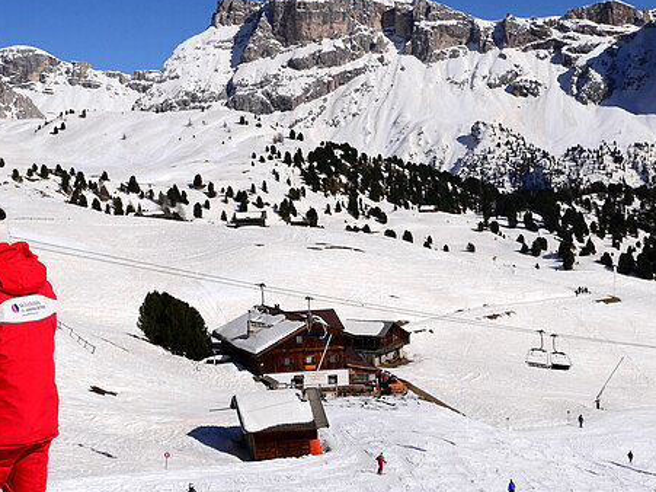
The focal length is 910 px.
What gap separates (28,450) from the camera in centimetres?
524

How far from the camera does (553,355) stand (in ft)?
241

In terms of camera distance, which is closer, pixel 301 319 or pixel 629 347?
pixel 301 319

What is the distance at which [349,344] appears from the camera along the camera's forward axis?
73.7 m

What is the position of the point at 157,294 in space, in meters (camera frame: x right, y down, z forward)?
(-13.03, 3.74, 69.01)

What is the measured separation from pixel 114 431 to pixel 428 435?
13.1 metres

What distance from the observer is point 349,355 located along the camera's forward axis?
234 feet

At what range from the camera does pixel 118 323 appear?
6813cm

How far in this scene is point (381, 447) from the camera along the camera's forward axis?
35.9 meters

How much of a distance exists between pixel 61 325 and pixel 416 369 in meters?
27.9

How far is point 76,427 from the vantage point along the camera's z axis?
122ft

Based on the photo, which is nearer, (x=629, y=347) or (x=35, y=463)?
(x=35, y=463)

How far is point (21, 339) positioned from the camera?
5.07 meters

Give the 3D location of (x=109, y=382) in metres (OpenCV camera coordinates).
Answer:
(-11.74, 7.35, 47.96)

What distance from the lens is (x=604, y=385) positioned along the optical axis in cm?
7125

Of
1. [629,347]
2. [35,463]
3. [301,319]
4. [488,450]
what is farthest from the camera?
[629,347]

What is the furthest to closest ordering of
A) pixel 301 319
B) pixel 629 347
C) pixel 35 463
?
1. pixel 629 347
2. pixel 301 319
3. pixel 35 463

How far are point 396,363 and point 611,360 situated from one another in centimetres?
1787

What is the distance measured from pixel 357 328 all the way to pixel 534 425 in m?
22.6

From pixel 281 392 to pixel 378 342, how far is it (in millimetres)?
34000

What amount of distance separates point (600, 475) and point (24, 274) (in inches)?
1442

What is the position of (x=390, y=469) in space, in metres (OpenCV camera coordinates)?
(2.13, 7.88, 32.56)

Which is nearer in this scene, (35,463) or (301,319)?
(35,463)
